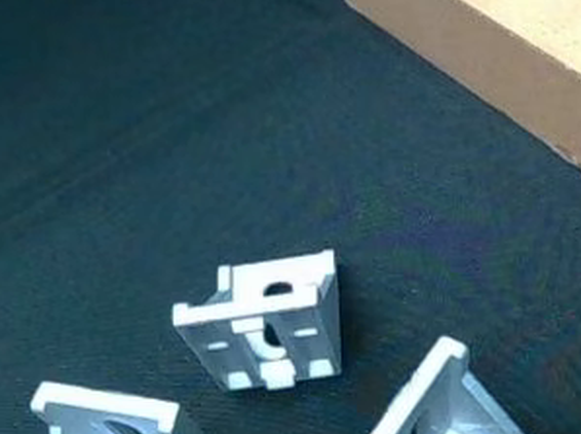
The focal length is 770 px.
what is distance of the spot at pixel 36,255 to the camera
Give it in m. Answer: approx. 0.263 m
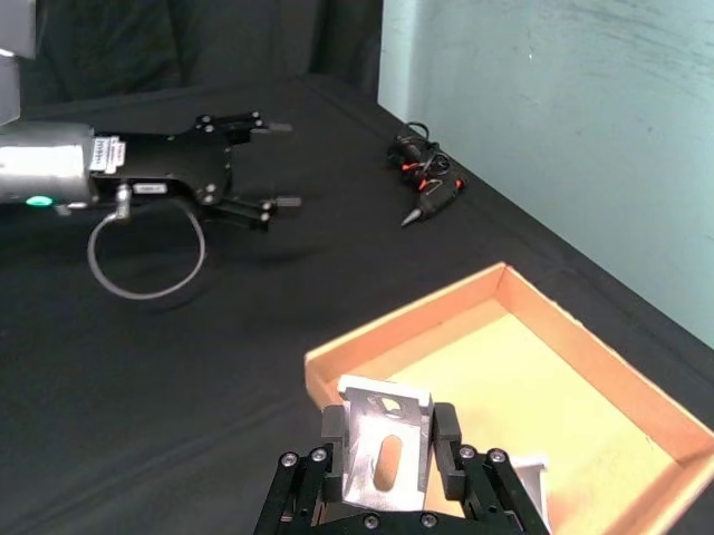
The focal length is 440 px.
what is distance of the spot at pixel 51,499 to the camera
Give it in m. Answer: approx. 0.261 m
